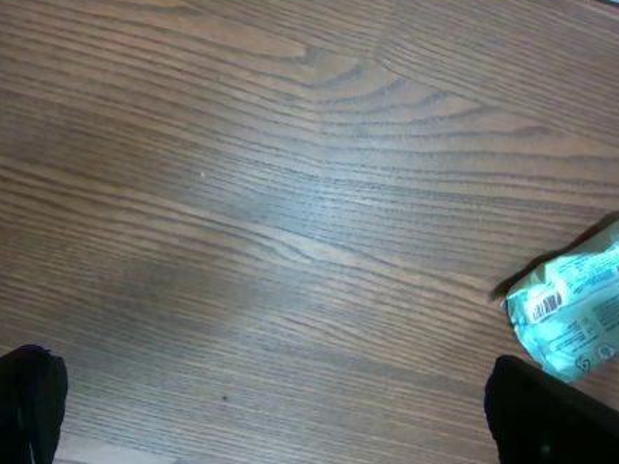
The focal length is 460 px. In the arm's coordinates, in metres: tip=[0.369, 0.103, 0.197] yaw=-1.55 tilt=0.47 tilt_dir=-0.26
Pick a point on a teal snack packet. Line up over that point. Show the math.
Teal snack packet: pixel (601, 294)
Where the gripper would land: (225, 263)
Error right in the picture ≈ 0.267 m
Error up in the picture ≈ -0.024 m
Picture right, in the arm's axes = (cos(yaw), sin(yaw)) = (cos(-1.55), sin(-1.55)) = (0.021, -1.000)
Picture up, in the arm's axes = (-sin(yaw), cos(yaw)) = (1.000, 0.021)
Move = error right × picture right + error up × picture up = 0.267 × (0.021, -1.000) + (-0.024) × (1.000, 0.021) = (-0.018, -0.268) m
Target = tip + move = (0.369, 0.103) + (-0.018, -0.268) = (0.351, -0.165) m
Length of the move = √((-0.018)² + (-0.268)²) = 0.269 m
Lined up before moving (within 0.02 m)? 0.269 ≥ 0.02, so no
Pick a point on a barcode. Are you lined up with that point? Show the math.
Barcode: pixel (552, 303)
Where the gripper would land: (225, 263)
Error right in the picture ≈ 0.230 m
Error up in the picture ≈ -0.029 m
Picture right, in the arm's axes = (cos(yaw), sin(yaw)) = (cos(-1.55), sin(-1.55)) = (0.021, -1.000)
Picture up, in the arm's axes = (-sin(yaw), cos(yaw)) = (1.000, 0.021)
Move = error right × picture right + error up × picture up = 0.230 × (0.021, -1.000) + (-0.029) × (1.000, 0.021) = (-0.024, -0.231) m
Target = tip + move = (0.369, 0.103) + (-0.024, -0.231) = (0.345, -0.128) m
Length of the move = √((-0.024)² + (-0.231)²) = 0.232 m
Lined up (within 0.02 m)? 0.232 ≥ 0.02, so no
